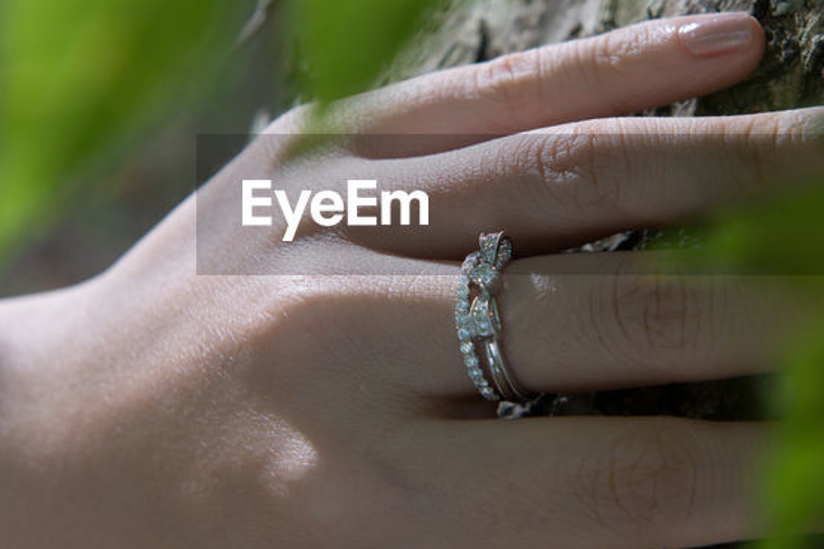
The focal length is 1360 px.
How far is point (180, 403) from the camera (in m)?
0.184
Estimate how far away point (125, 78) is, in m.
0.075
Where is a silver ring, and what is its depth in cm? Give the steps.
Position in the image: (487, 320)
Opposite edges: (481, 238), (493, 402)
Size in the image = √((493 - 481)² + (402 - 238)²) = 164 px
True size ≈ 2.0 cm
Depth = focal length × true size / size in the image = 1360 × 2.0 / 164 = 16.6 cm
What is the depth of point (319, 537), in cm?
17.3
